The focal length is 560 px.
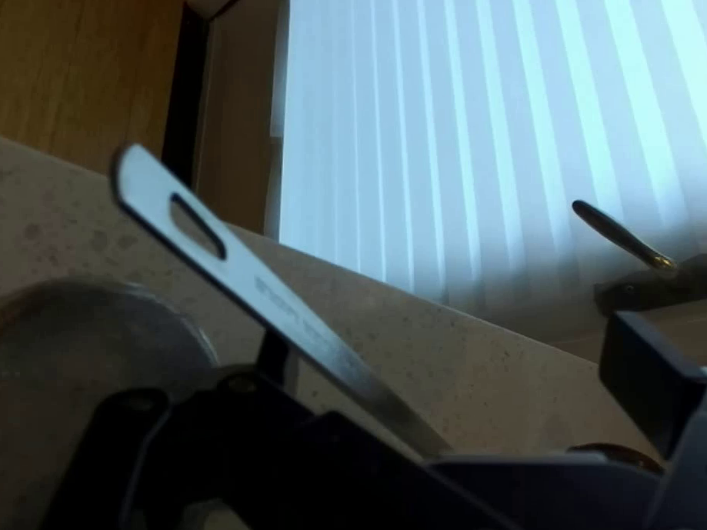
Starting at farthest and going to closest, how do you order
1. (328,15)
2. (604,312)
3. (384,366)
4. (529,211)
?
(328,15) → (529,211) → (604,312) → (384,366)

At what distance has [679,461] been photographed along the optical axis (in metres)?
0.09

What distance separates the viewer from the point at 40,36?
1.11 m

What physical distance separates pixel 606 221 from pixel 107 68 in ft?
3.58

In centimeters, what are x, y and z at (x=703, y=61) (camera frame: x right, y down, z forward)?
(34.4, -20.1, 56.0)

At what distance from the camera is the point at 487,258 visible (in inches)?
26.22

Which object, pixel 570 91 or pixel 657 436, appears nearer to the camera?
pixel 657 436

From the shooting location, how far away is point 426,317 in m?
0.25

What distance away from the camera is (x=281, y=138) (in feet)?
3.41

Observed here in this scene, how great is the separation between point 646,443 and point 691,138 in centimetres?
30.3

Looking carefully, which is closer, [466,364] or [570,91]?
[466,364]

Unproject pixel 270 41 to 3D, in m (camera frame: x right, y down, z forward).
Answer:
(-0.177, -0.476, 1.198)

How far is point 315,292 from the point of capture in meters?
0.21

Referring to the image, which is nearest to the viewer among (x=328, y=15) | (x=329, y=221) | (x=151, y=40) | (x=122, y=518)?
(x=122, y=518)

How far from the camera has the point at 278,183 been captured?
998mm

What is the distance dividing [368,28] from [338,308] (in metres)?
0.85

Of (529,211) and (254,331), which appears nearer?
(254,331)

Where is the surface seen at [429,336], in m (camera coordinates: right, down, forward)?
(0.034, 0.032, 0.252)

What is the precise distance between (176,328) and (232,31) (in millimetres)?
1338

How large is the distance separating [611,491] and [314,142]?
91.6cm

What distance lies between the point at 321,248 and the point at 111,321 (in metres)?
0.73

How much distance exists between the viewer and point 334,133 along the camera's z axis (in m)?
0.93

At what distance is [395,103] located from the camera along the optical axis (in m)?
0.85
